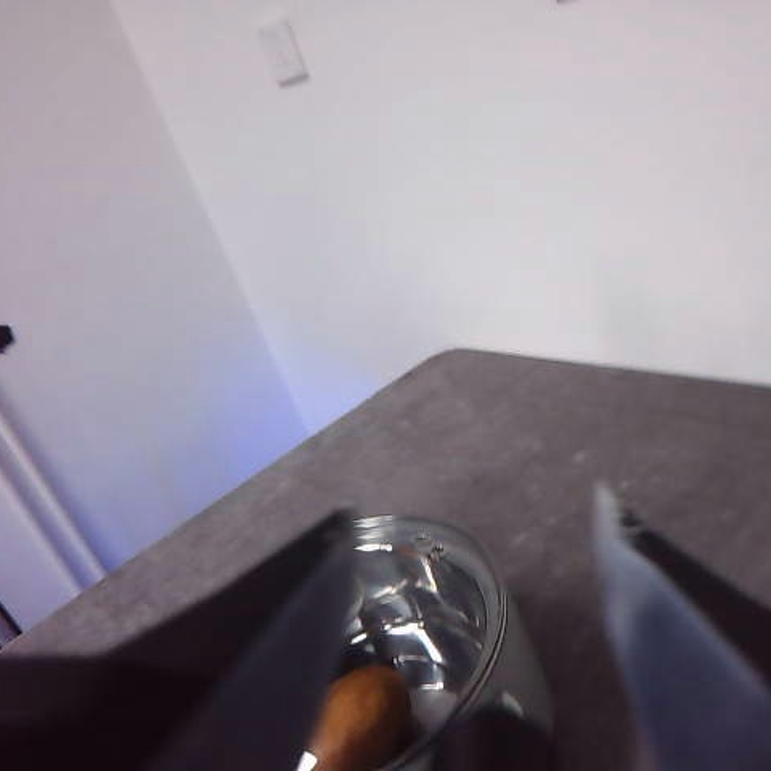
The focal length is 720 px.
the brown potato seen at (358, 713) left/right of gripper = left
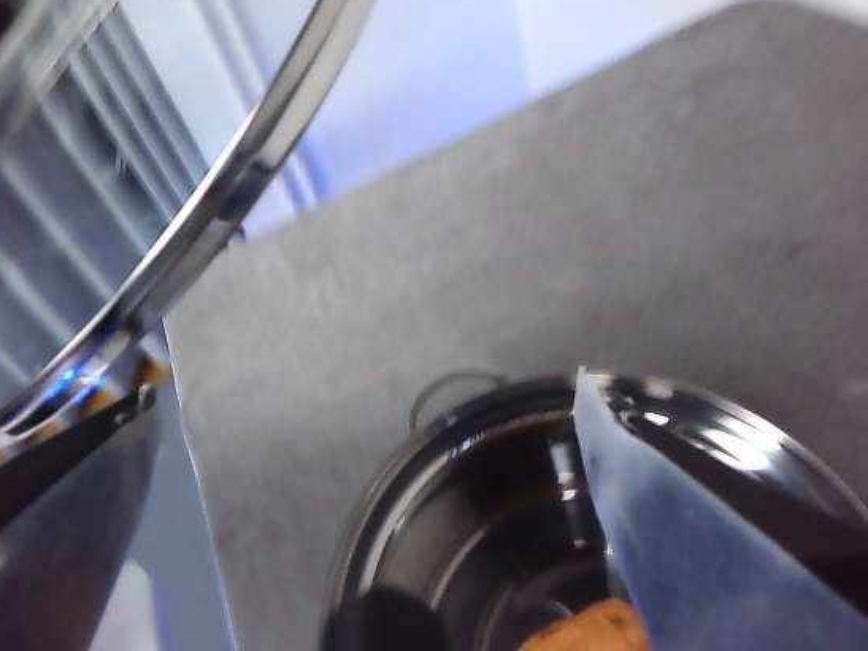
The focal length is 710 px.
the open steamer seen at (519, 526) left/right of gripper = right
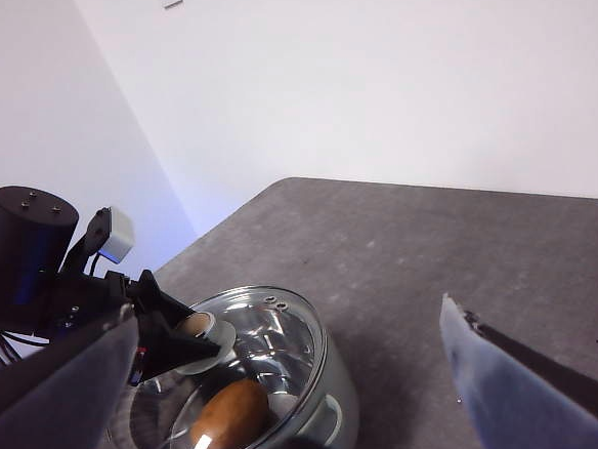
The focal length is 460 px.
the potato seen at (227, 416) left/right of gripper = left
